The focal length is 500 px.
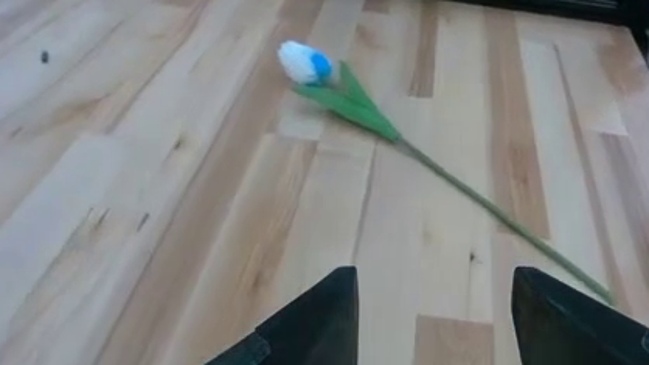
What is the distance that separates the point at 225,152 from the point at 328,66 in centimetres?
13.2

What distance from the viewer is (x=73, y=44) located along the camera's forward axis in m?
0.50

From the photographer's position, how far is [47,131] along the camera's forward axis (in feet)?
1.34

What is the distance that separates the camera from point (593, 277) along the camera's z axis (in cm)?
30.9

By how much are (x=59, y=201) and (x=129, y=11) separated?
0.27 m

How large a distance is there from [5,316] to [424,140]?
11.83 inches

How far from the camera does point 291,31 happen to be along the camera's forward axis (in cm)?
53.4

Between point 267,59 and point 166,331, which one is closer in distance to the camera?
point 166,331

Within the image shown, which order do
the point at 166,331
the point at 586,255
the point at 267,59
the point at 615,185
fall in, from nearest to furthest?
the point at 166,331 < the point at 586,255 < the point at 615,185 < the point at 267,59

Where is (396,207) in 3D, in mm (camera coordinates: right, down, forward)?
(52, 18, 355)

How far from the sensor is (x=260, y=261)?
1.048 feet

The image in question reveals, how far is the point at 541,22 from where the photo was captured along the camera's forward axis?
0.58 m

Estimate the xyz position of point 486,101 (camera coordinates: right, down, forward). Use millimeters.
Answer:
(151, -75, 455)

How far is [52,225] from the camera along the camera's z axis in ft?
1.11

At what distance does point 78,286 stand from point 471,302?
23.1cm

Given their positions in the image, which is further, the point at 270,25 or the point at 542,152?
the point at 270,25

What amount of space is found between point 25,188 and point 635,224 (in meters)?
0.43

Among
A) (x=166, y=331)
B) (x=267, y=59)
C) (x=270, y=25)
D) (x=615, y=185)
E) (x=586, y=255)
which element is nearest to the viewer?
(x=166, y=331)

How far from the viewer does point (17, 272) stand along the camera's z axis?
0.31m

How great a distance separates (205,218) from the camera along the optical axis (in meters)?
0.34

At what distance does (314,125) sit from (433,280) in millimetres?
174

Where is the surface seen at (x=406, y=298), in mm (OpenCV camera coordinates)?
(50, 71, 299)

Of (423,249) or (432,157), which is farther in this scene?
(432,157)
